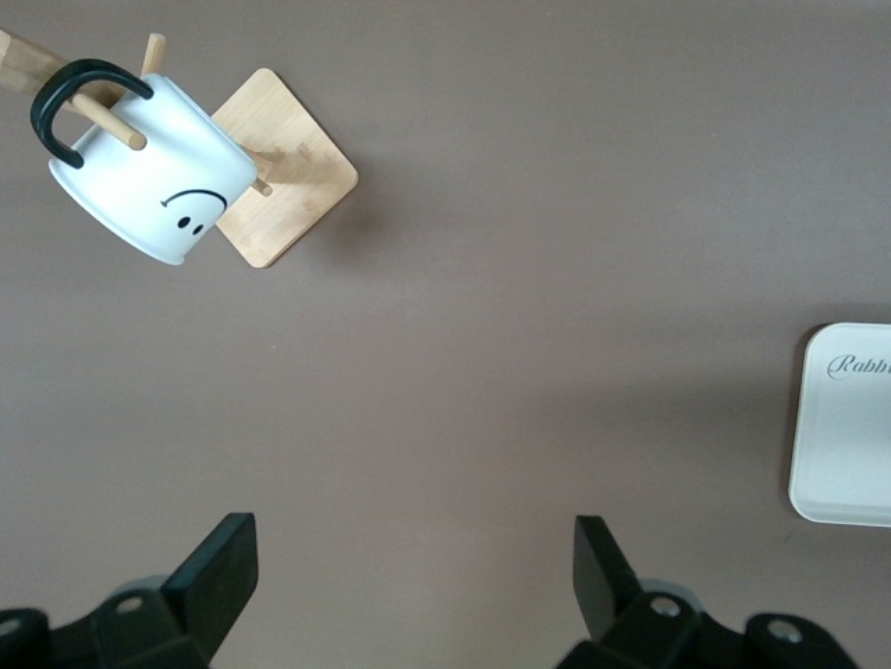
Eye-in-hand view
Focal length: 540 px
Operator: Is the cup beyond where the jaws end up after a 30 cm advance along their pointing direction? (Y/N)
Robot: N
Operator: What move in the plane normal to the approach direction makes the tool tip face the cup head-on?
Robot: Left: 16.5 cm; up: 13.5 cm
